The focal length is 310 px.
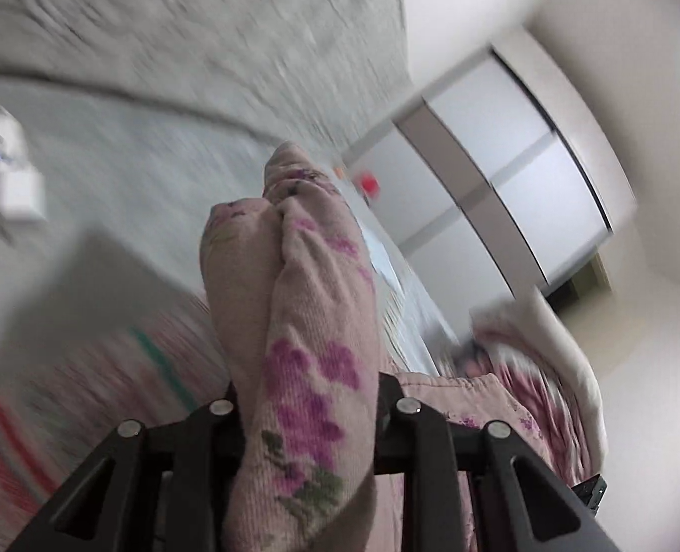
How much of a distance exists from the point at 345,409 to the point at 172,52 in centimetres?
56.0

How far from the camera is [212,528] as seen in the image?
0.04m

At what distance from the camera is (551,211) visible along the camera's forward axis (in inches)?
70.98

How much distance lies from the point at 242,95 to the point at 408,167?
153.1cm

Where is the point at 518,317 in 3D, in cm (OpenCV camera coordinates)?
(54.0, 12.2, 81.4)

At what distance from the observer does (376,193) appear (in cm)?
197.9

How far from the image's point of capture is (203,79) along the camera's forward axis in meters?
0.46

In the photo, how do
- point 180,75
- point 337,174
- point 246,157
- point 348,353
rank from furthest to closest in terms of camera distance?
point 337,174, point 246,157, point 180,75, point 348,353

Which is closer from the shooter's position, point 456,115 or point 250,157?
point 250,157

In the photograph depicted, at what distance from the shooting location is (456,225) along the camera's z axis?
1.94 meters

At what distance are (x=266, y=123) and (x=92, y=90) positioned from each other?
1.693 feet

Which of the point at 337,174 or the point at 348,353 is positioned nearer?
the point at 348,353

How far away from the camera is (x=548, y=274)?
1.90 metres

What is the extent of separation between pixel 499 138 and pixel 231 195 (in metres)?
1.97

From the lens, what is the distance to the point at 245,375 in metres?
0.08

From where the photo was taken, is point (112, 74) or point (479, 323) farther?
point (479, 323)

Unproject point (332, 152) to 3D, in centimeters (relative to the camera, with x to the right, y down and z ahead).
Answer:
(-2.7, -56.9, 134.4)

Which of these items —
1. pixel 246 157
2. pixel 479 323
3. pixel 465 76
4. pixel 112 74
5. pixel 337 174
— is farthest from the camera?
pixel 465 76

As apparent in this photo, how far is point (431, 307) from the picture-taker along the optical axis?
135.2 cm

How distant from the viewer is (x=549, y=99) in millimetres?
1553

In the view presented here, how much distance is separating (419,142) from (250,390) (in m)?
2.12

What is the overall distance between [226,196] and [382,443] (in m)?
0.52

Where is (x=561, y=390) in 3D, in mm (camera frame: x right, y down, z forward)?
(713, 358, 749)
